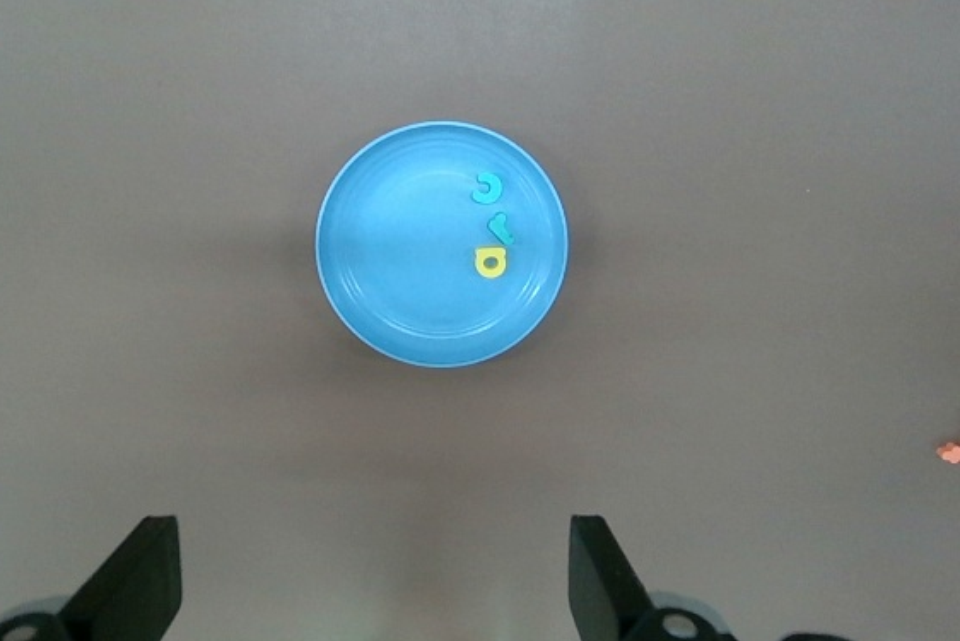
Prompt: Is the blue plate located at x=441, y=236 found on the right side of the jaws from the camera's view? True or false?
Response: True.

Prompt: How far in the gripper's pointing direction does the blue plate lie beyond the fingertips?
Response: Approximately 14.9 inches.

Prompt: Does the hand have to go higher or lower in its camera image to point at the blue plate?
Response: Up.

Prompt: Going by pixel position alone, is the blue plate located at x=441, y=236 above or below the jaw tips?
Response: Above.

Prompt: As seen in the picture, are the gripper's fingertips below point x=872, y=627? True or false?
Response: False.

